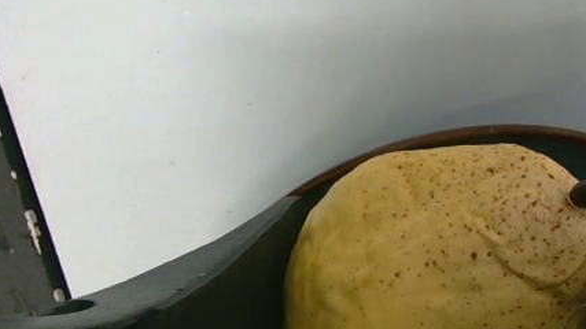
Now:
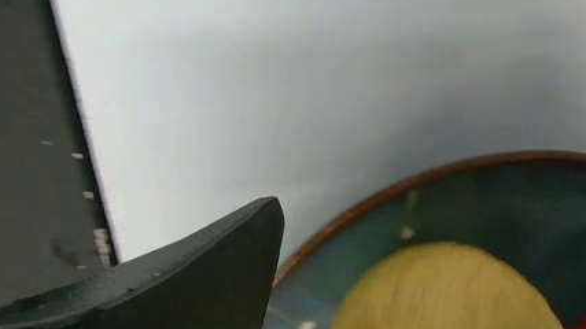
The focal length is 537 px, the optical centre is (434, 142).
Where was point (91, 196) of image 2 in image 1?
[16, 176]
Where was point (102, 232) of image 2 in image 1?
[30, 214]
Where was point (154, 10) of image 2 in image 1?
out of view
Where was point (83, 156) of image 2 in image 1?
[6, 133]
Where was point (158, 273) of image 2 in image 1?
on the gripper
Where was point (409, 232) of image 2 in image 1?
hidden
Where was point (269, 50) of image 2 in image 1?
[201, 14]
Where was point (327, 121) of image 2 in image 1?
[269, 94]
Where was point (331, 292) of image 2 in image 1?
hidden
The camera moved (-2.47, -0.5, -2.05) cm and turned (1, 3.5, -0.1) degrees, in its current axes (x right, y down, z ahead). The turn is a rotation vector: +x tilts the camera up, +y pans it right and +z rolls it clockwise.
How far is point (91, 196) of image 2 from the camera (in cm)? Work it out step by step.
Same point in image 1: (16, 176)
Lens distortion: small
Without the rotation = (16, 176) rotated by (-1, -3.5, 0.1) degrees = (-40, 187)
Parallax in x = -40 - 91 = -131 px
Pixels from centre = -40 - 434 = -474 px
Depth = (focal length · move right - pixels from centre · move ahead) / parallax = (537 · (-2.47) - (-474) · (-2.05)) / (-131) = (-1326.39 - 971.7) / (-131) = -2298.09 / (-131) = 17.5 cm
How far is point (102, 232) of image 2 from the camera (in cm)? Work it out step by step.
Same point in image 1: (30, 214)
Lens distortion: small
Without the rotation = (30, 214) rotated by (-1, -3.5, 0.1) degrees = (-25, 227)
Parallax in x = -25 - 102 = -127 px
Pixels from centre = -25 - 434 = -459 px
Depth = (focal length · move right - pixels from centre · move ahead) / parallax = (537 · (-2.47) - (-459) · (-2.05)) / (-127) = (-1326.39 - 940.95) / (-127) = -2267.34 / (-127) = 17.9 cm
